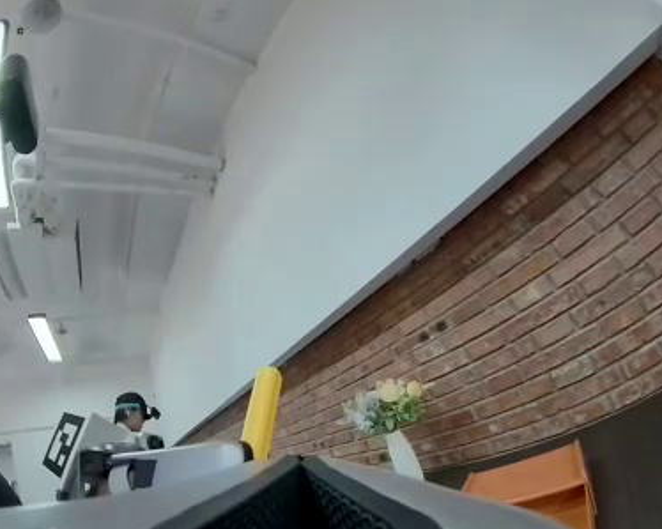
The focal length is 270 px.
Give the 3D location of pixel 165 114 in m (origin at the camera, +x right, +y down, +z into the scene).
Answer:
(-1.061, -1.064, 1.573)

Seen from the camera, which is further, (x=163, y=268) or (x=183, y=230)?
(x=163, y=268)

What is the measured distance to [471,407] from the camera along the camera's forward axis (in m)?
0.706

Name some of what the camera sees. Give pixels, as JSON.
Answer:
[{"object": "orange box", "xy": [540, 494]}]

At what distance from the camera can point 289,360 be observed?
1.315 m

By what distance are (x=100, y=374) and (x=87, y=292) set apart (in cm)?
153.6

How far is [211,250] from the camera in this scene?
1.765 metres

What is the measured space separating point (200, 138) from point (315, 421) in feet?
6.600

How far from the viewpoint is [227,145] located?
5.631 ft

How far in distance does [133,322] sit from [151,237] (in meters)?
1.425

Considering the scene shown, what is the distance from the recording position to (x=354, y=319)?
1056 millimetres

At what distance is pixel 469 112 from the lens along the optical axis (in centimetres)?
68.4

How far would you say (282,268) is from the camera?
1194 mm

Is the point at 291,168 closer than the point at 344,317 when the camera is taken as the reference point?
No

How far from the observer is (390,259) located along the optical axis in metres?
0.828

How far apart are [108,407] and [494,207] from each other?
4.359 m

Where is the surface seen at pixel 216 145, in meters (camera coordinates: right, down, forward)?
(-0.796, -0.886, 1.841)

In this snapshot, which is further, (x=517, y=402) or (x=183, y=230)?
(x=183, y=230)
